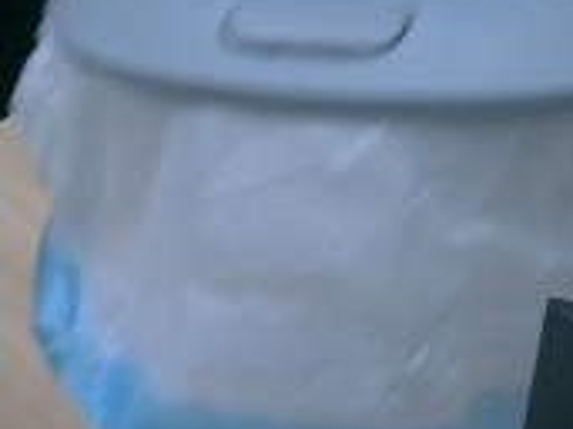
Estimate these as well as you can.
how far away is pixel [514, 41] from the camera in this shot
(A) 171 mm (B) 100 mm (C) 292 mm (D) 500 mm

A

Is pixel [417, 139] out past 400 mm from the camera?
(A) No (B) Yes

A

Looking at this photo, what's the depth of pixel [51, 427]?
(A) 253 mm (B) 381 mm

B

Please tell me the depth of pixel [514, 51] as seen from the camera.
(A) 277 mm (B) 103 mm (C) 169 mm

C

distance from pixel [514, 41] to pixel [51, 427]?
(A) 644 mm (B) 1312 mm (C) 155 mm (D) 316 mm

D

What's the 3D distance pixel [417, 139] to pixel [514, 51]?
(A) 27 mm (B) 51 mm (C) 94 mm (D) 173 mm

A

